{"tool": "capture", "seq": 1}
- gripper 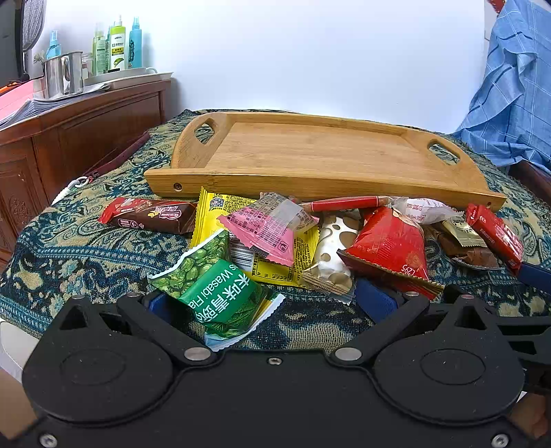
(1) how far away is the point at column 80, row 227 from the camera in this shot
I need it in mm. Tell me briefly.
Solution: 188 millimeters, roughly.
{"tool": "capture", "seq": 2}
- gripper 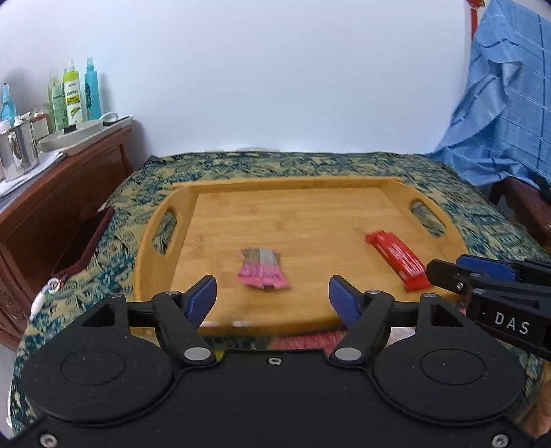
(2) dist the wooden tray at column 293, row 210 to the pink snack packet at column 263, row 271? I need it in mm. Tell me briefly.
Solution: Close to 143 millimeters.
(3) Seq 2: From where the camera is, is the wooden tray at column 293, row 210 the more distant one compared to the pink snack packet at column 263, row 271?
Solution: yes
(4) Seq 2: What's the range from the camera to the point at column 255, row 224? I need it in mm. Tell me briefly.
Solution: About 321 millimeters from the camera.
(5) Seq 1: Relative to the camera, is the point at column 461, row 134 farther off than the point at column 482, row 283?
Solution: yes
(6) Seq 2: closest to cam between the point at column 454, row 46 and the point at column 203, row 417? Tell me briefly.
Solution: The point at column 203, row 417 is closer.
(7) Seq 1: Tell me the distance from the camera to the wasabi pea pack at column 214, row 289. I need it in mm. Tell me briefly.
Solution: Close to 114 millimeters.
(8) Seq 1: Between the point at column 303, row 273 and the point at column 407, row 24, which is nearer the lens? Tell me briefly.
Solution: Pretty sure it's the point at column 303, row 273.
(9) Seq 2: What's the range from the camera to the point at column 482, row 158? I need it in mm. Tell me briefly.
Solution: The point at column 482, row 158 sits about 594 millimeters away.
